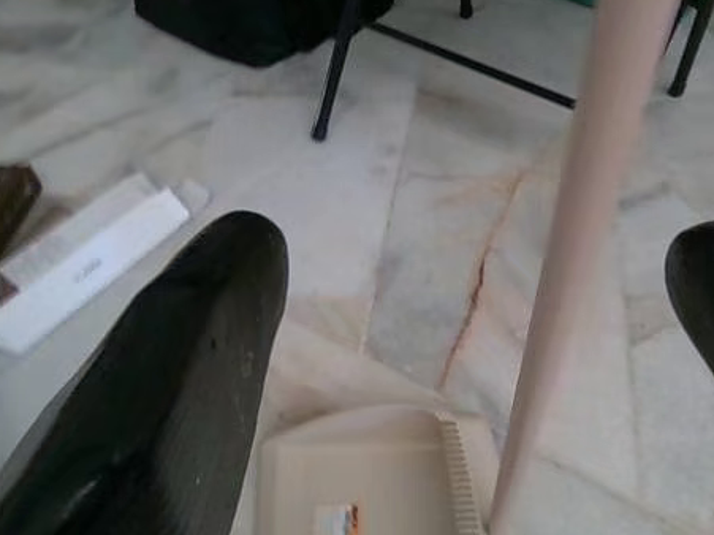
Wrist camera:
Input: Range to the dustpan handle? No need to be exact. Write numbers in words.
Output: one hundred eighty-five millimetres
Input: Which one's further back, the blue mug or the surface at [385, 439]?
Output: not found
